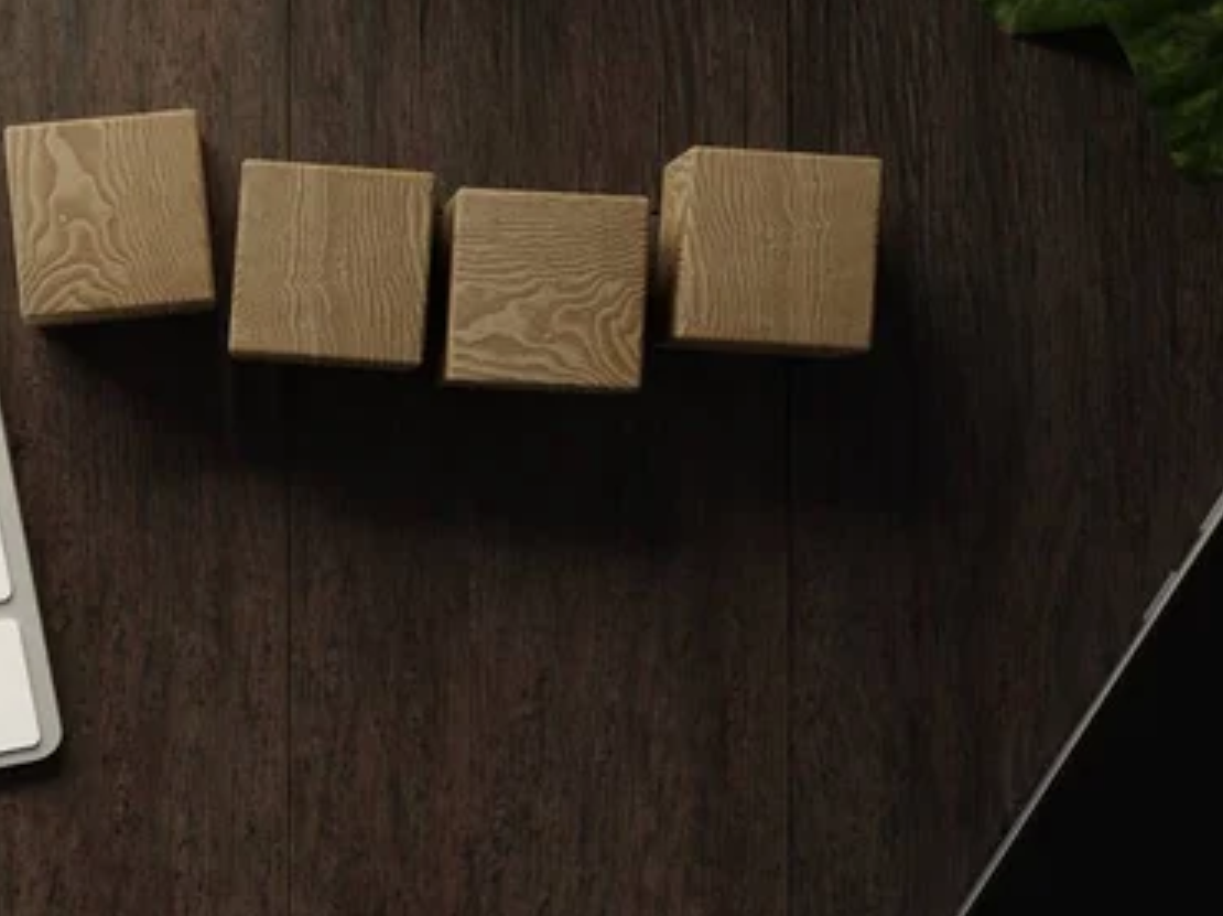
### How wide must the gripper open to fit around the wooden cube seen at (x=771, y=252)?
2.4 centimetres

